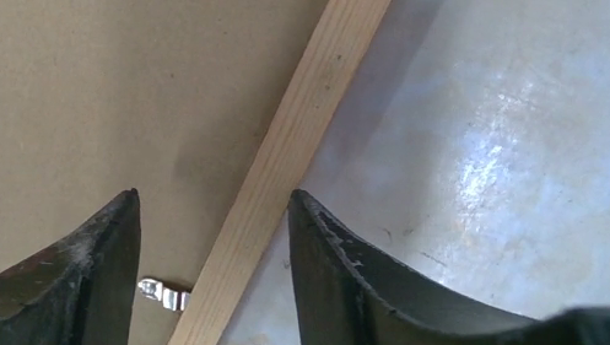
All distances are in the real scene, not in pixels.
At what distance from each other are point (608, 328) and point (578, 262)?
0.138 meters

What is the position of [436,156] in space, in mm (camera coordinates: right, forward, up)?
(37, 159, 5)

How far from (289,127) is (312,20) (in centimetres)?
3.1

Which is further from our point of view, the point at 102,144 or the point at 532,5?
the point at 102,144

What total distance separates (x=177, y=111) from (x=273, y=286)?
67 millimetres

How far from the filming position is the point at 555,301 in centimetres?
16.6

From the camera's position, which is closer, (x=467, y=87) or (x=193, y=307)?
(x=467, y=87)

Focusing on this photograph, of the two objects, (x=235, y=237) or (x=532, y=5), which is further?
(x=235, y=237)

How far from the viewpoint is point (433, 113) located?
0.155 m

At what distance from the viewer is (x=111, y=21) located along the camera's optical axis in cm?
15.5

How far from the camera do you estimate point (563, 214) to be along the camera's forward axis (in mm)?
158

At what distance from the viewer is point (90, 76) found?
0.161 m

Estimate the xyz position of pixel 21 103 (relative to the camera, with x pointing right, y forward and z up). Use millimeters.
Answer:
(-97, 168, 23)

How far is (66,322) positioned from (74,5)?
11.7 centimetres

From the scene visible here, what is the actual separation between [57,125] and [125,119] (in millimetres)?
26

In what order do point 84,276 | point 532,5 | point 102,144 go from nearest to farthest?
1. point 84,276
2. point 532,5
3. point 102,144

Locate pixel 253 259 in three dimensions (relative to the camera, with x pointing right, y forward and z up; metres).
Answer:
(-0.017, 0.171, -0.027)

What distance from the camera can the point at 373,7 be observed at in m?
0.141

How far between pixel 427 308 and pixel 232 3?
0.342ft

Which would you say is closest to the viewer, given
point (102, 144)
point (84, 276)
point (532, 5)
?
point (84, 276)

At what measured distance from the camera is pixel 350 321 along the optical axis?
0.081 m

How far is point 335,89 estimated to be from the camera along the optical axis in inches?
5.89

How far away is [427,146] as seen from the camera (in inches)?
6.25
